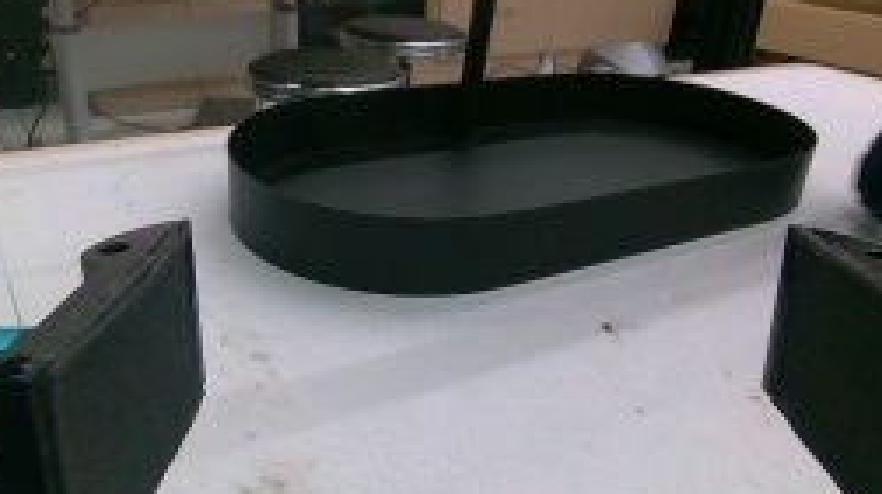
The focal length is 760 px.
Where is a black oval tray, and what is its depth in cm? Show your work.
Pixel: (418, 190)
Edges: (234, 207), (806, 159)
Apparent size = √((806 − 234)² + (207 − 159)²) = 574 px
Actual size ≈ 25.1 cm
Depth = focal length × actual size / apparent size = 760 × 25.1 / 574 = 33.2 cm
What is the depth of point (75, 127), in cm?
175.5
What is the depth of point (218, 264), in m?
0.288
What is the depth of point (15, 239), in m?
0.298
